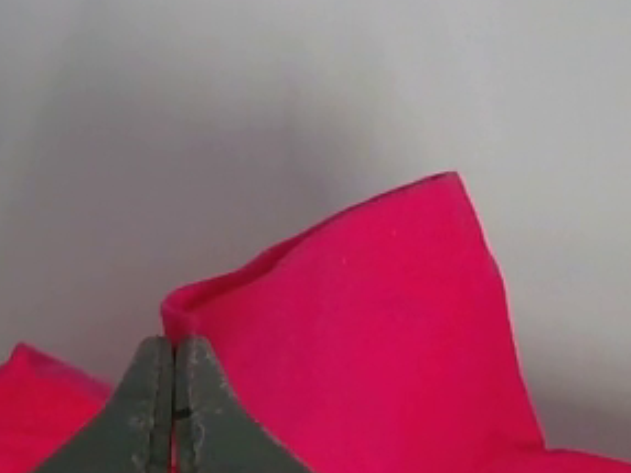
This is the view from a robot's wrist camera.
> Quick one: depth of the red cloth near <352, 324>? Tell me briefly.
Its depth is about 255 millimetres.
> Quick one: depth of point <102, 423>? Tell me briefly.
Its depth is about 100 millimetres.
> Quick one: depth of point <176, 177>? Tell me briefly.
Its depth is about 343 millimetres.
